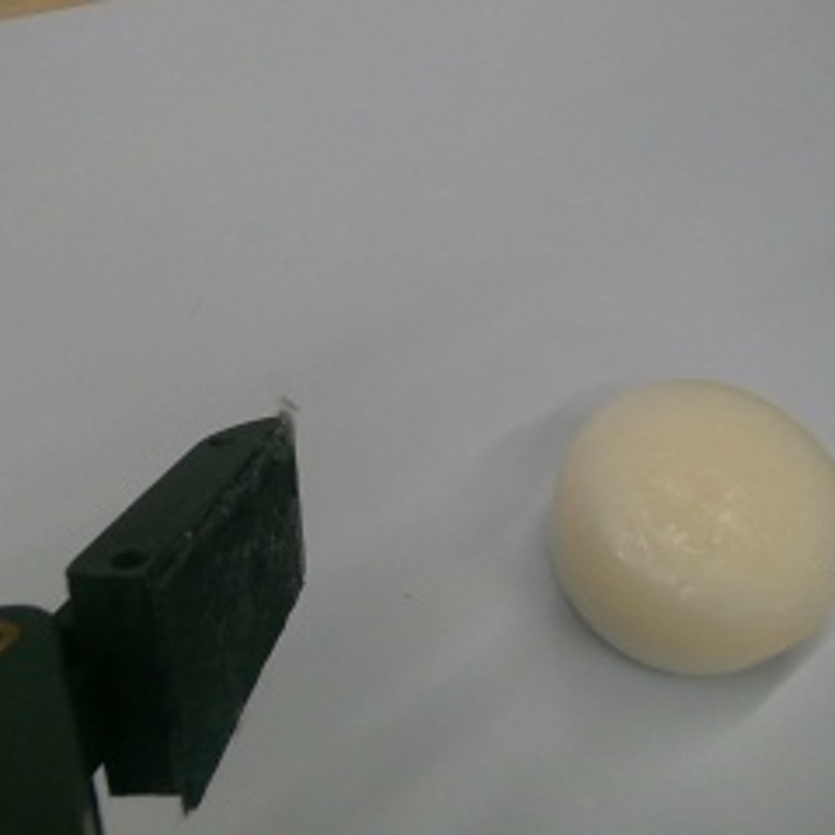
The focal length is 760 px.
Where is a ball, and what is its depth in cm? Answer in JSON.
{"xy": [697, 523], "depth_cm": 15.7}
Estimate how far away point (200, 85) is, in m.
0.297
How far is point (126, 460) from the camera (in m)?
0.192
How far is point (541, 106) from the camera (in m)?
0.313
